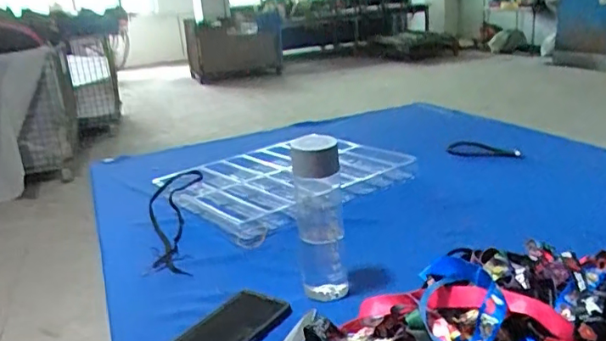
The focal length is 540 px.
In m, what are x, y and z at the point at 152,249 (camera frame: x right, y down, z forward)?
(-0.240, 0.127, 0.859)

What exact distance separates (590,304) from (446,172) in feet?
2.110

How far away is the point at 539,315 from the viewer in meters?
0.469

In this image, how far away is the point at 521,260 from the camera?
0.576m

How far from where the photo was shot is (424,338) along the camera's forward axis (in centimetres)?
47.6

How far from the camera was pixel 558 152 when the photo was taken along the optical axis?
1107mm

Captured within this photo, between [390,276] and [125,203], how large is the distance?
59.4 cm

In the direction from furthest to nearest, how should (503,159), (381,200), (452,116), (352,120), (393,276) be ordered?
(352,120) → (452,116) → (503,159) → (381,200) → (393,276)

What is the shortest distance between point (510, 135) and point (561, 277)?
758mm

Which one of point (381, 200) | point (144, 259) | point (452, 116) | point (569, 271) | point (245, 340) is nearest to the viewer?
point (569, 271)

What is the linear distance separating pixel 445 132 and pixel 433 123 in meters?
0.090

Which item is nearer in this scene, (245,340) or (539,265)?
(539,265)

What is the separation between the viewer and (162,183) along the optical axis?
1.088 metres

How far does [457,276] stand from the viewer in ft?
1.752

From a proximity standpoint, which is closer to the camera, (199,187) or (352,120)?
(199,187)

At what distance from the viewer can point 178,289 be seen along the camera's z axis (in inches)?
29.63

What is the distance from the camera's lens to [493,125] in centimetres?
129.0

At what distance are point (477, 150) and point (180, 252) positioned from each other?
2.345 ft

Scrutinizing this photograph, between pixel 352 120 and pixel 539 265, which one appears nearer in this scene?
pixel 539 265

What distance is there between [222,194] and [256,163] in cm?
20.5

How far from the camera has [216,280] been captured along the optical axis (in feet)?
2.436

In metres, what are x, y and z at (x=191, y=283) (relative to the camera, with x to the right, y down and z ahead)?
(-0.158, 0.160, 0.761)

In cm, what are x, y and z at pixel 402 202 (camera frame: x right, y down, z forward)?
(18.6, 5.9, 100.4)
